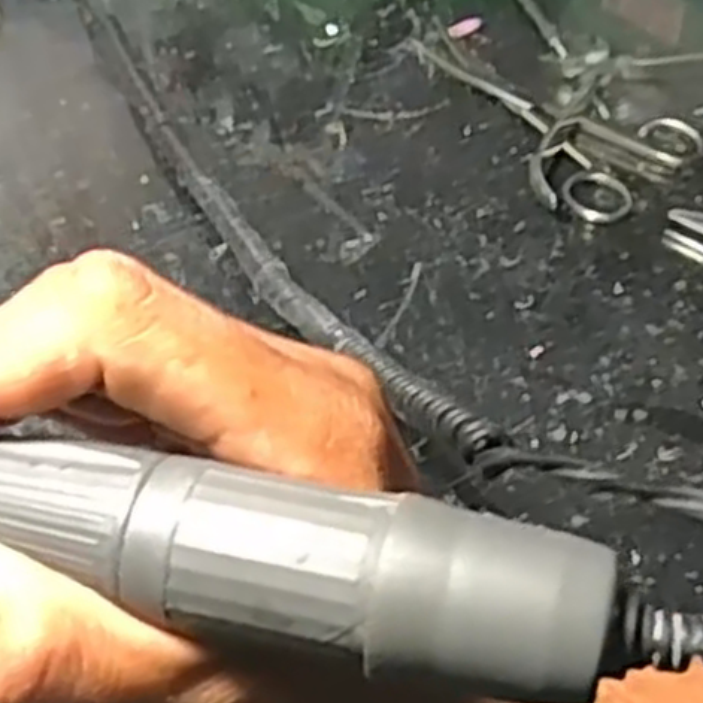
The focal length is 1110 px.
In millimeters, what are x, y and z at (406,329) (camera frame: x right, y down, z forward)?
(20, -8, 404)

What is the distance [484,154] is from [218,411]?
12.41 inches

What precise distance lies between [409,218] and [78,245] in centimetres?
12.9

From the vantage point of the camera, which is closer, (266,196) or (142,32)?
(266,196)

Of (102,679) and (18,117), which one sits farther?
(18,117)

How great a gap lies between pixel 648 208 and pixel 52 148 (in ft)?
0.81

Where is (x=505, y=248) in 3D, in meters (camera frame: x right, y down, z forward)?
(0.060, -0.040, 0.429)

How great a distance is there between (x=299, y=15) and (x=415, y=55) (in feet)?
0.21

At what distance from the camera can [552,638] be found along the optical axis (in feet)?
0.51

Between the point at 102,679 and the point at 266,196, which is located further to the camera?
the point at 266,196

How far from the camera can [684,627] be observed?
0.16 metres

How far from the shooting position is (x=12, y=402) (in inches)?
6.95

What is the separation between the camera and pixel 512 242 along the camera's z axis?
43.1 centimetres

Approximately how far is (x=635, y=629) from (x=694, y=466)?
8.37 inches

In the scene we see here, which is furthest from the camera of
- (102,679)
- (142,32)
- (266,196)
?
(142,32)

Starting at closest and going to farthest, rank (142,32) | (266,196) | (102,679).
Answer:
(102,679)
(266,196)
(142,32)

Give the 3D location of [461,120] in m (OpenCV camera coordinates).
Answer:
(0.049, -0.101, 0.483)

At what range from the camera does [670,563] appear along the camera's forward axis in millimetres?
335

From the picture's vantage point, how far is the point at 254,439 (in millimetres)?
182

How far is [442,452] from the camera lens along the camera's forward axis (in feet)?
1.22

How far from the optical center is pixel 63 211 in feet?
1.48

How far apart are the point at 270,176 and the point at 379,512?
30.9cm

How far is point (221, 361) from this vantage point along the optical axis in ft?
0.58
